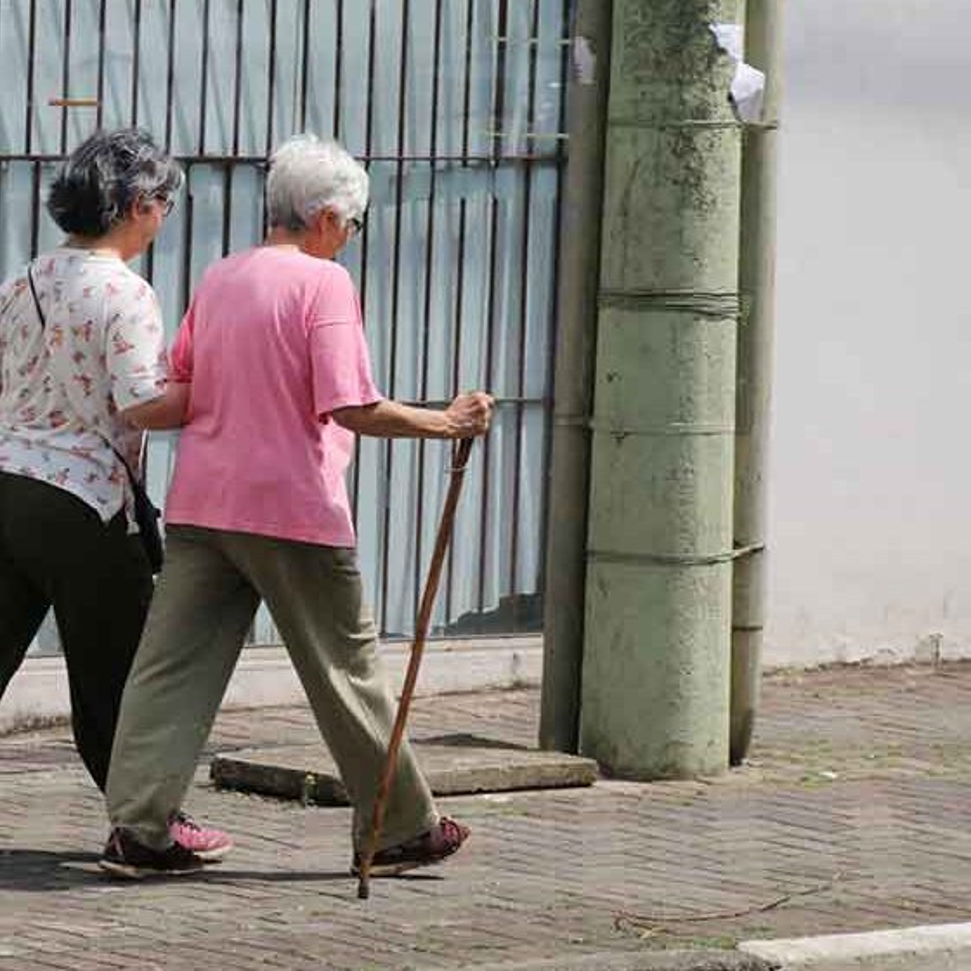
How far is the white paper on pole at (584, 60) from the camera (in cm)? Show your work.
Edges: (581, 35), (584, 86)
True size: about 14.6 cm
Size in pixels = sqrt((584 - 581)^2 + (86 - 35)^2) = 51 px
Focal length: about 6300 px
Distance from the camera = focal length * true size / size in pixels = 6300 * 14.6 / 51 = 1803.5 cm
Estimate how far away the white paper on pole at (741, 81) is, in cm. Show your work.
Edges: (731, 23), (757, 123)
True size: about 29.0 cm
Size in pixels = sqrt((757 - 731)^2 + (123 - 23)^2) = 103 px
Distance from the camera = focal length * true size / size in pixels = 6300 * 29.0 / 103 = 1773.8 cm
